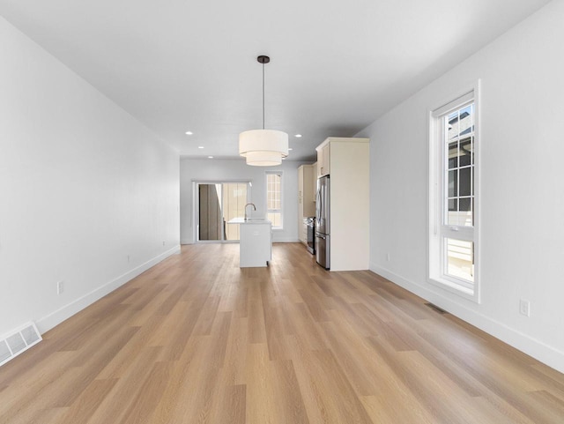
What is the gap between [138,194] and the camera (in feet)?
15.8

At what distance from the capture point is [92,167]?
3418 millimetres

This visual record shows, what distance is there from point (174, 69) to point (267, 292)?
2.90 m

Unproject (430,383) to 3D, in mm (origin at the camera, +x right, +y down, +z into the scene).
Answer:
(971, 1118, 1853)

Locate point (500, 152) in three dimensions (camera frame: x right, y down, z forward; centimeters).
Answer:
(192, -52, 248)

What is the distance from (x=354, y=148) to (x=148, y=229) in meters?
4.05

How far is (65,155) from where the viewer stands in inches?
115

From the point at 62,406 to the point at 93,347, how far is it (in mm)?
740

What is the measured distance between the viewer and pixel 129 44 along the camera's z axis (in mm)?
2572

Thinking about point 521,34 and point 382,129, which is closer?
point 521,34

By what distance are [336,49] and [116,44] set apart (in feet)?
6.61

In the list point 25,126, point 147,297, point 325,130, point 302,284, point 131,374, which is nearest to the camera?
point 131,374

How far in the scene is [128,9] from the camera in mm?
2117

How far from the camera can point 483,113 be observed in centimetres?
266

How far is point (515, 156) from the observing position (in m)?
2.34

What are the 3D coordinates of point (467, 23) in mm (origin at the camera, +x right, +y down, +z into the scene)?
(1495, -1520, 2283)

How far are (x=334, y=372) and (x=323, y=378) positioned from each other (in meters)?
0.11

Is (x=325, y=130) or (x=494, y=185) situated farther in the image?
(x=325, y=130)

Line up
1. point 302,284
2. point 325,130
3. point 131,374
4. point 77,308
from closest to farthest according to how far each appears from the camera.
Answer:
1. point 131,374
2. point 77,308
3. point 302,284
4. point 325,130

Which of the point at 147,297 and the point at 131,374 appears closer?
the point at 131,374

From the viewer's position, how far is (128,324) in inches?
109

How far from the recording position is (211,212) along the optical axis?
9.00 meters

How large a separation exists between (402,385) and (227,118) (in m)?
4.31
